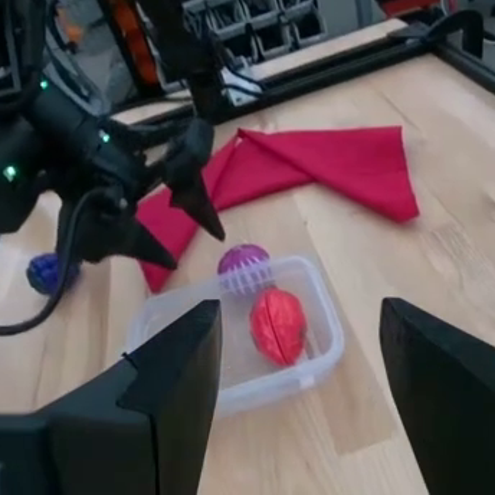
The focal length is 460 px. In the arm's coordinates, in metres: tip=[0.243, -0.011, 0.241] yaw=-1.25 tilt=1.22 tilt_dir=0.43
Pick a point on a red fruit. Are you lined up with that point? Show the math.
Red fruit: pixel (276, 314)
Where the gripper would land, going straight down: below the image
Offset right in the image: about -0.053 m
Offset up in the image: about 0.176 m
Image right, in the arm's axes = (cos(yaw), sin(yaw)) = (cos(-1.25), sin(-1.25)) = (0.315, -0.949)
Image up, in the arm's axes = (-sin(yaw), cos(yaw)) = (0.949, 0.315)
Move = offset right * image right + offset up * image up = -0.053 * (0.315, -0.949) + 0.176 * (0.949, 0.315) = (0.150, 0.106) m
New position = tip + move = (0.243, -0.011) + (0.150, 0.106) = (0.393, 0.095) m
Distance to move = sqrt(0.150^2 + 0.106^2) = 0.184 m
Lined up (within 0.02 m)? 0.184 >= 0.02, so no
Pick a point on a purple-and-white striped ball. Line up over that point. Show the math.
Purple-and-white striped ball: pixel (245, 276)
Where the gripper would land, going straight down: below the image
Offset right in the image: about -0.082 m
Offset up in the image: about 0.228 m
Image right, in the arm's axes = (cos(yaw), sin(yaw)) = (cos(-1.25), sin(-1.25)) = (0.315, -0.949)
Image up, in the arm's axes = (-sin(yaw), cos(yaw)) = (0.949, 0.315)
Move = offset right * image right + offset up * image up = -0.082 * (0.315, -0.949) + 0.228 * (0.949, 0.315) = (0.191, 0.150) m
New position = tip + move = (0.243, -0.011) + (0.191, 0.150) = (0.434, 0.139) m
Distance to move = sqrt(0.191^2 + 0.150^2) = 0.243 m
Lined up already (within 0.02 m)? 0.243 >= 0.02, so no
